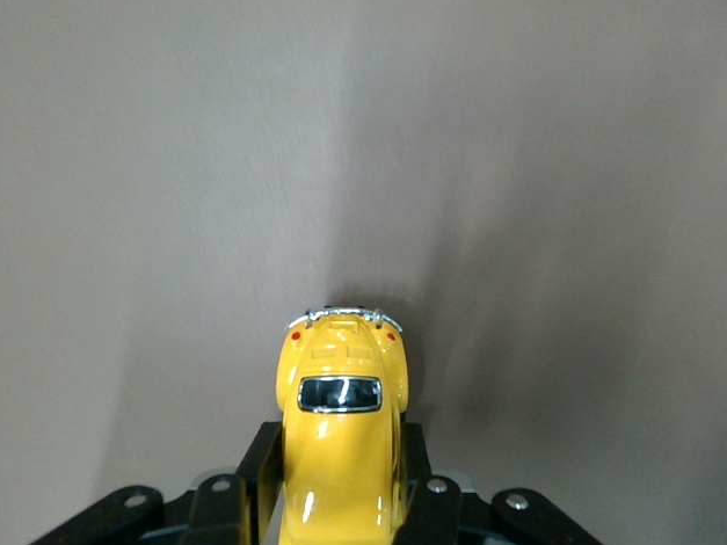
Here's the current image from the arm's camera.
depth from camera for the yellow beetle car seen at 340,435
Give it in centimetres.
Around 13.6 centimetres.
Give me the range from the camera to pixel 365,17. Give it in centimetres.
I'd estimate 16.6 centimetres.
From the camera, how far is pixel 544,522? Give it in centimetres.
Estimated at 9.9 centimetres.
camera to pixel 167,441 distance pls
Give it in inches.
Looks like 7.6 inches.
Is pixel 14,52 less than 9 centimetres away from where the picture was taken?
Nope
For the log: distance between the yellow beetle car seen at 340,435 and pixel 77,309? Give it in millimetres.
roughly 128 millimetres
